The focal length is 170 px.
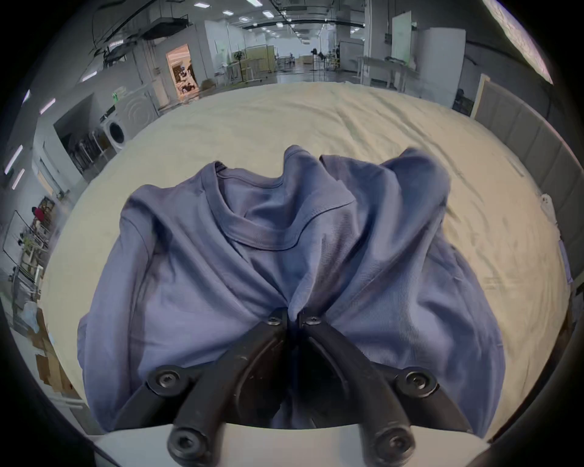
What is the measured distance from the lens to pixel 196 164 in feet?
0.72

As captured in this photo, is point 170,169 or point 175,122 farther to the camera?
point 175,122

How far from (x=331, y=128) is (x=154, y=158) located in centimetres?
36.6

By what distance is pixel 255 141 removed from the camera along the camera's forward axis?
0.24 m

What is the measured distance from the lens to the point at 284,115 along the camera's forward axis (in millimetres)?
298

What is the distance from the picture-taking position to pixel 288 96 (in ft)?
1.33

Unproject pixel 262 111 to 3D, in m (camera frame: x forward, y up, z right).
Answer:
(0.330, 0.284, -0.067)

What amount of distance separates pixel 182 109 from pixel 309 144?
85.1cm

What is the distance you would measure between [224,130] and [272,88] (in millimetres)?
463

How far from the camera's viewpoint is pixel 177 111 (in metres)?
0.60

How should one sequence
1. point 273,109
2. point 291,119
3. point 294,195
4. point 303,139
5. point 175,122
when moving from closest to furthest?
point 294,195 < point 303,139 < point 291,119 < point 273,109 < point 175,122

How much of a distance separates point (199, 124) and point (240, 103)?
15.5 centimetres

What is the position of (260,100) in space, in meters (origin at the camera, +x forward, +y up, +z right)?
(0.408, 0.396, -0.095)

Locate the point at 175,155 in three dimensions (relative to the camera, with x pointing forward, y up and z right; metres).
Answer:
(0.256, 0.149, -0.220)

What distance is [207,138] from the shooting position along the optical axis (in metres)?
0.27

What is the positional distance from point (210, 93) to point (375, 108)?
5570mm

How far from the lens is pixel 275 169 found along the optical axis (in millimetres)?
190

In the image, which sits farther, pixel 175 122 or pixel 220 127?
pixel 175 122

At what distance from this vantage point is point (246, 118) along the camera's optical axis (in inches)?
12.24

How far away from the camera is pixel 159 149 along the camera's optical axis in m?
0.30

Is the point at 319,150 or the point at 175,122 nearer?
the point at 319,150

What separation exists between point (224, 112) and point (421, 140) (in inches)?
18.58

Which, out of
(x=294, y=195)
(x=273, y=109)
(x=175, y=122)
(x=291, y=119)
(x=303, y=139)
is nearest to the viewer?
(x=294, y=195)
